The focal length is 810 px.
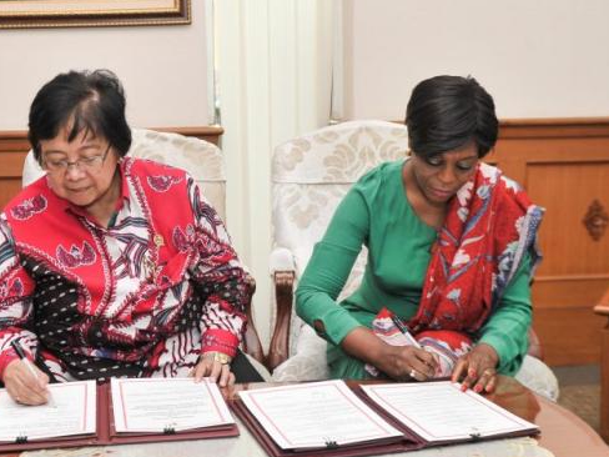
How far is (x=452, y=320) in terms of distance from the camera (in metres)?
1.91

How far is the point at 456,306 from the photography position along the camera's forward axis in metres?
1.89

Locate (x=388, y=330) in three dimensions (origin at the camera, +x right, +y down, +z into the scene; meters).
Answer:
(0.19, 0.22, 1.82)

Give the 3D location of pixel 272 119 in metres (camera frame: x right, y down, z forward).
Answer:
(-0.14, -0.47, 3.48)

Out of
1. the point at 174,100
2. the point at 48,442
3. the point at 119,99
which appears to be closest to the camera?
the point at 48,442

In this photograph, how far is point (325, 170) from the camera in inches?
106

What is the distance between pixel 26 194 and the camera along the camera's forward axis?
1.76 metres

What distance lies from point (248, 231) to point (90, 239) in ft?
5.95

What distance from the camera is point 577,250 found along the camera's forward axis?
11.9ft

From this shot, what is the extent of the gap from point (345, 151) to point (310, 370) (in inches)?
35.1

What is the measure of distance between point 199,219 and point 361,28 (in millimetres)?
1762

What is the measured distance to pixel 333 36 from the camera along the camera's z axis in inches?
138

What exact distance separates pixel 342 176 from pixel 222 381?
1.22m

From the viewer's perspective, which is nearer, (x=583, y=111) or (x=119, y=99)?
(x=119, y=99)

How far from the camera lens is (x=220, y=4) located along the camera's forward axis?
336 cm

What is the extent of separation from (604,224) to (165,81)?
1994 mm

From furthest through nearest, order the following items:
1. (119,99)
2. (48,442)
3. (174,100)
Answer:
(174,100)
(119,99)
(48,442)

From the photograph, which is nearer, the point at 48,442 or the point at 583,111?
the point at 48,442

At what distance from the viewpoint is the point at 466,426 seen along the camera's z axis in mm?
1345

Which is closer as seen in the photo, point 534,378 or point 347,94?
point 534,378

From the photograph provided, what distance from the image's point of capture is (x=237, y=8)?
3.37m

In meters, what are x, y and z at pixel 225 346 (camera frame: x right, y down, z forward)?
(-0.18, 0.26, 1.80)

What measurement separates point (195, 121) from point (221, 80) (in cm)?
23
